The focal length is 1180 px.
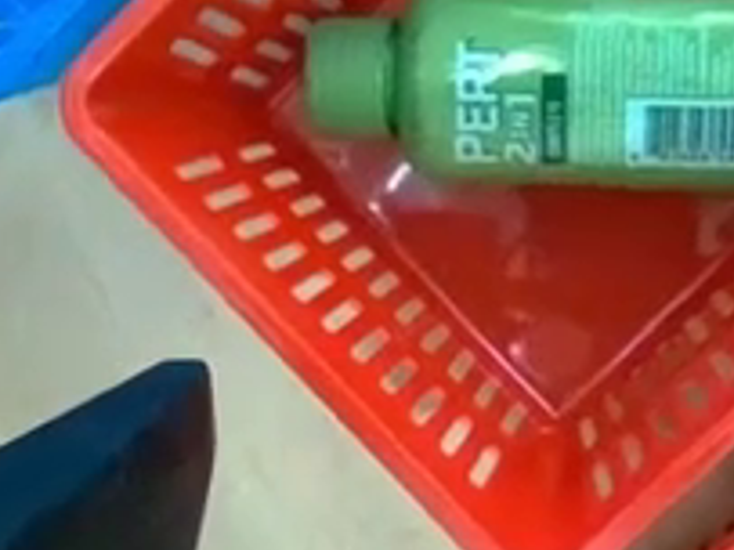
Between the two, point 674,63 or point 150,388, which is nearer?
point 150,388

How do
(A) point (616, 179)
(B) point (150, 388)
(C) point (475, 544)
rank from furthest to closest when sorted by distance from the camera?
(A) point (616, 179) > (C) point (475, 544) > (B) point (150, 388)

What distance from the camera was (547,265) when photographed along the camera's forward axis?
0.761ft

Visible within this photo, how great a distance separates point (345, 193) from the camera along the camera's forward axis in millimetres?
236

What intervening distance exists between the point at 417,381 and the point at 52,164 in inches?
3.89

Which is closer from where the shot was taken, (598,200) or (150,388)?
(150,388)

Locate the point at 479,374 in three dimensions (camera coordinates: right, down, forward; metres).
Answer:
(0.022, 0.019, 0.227)

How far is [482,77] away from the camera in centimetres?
20.7

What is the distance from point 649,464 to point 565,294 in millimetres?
54

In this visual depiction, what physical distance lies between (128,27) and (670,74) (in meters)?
0.09

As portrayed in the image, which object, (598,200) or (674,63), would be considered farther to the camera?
(598,200)

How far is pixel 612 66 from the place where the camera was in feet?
0.66

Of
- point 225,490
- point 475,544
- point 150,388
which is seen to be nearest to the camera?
point 150,388

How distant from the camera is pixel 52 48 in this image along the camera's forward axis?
19.6cm

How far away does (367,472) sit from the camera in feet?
0.81

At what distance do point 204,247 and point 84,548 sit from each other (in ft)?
0.35

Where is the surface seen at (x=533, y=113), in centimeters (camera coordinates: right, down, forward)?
(3.0, -2.9, 20.7)

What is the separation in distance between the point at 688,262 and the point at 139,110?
10.7 centimetres

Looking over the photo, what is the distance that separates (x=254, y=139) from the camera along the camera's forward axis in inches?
8.83

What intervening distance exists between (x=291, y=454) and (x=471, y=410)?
5.1 cm

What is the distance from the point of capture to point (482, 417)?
0.703ft

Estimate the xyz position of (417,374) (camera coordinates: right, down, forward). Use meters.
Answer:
(0.009, 0.017, 0.208)

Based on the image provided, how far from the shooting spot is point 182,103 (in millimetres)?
212
